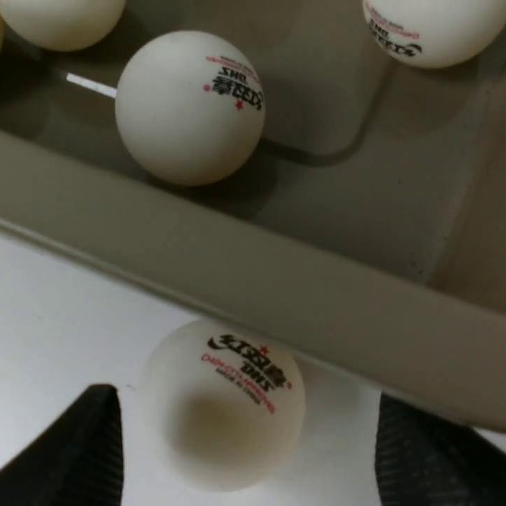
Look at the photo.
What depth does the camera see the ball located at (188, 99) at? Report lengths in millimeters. 154
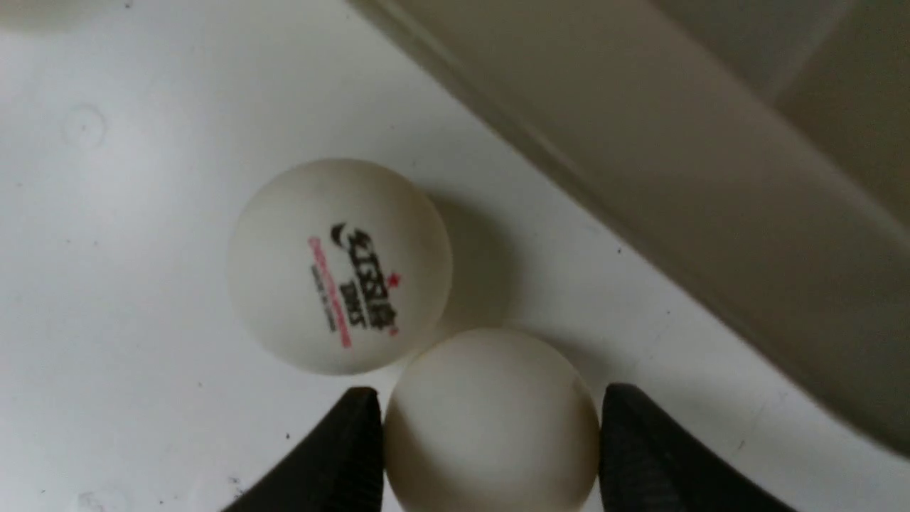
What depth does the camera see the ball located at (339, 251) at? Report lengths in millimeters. 101
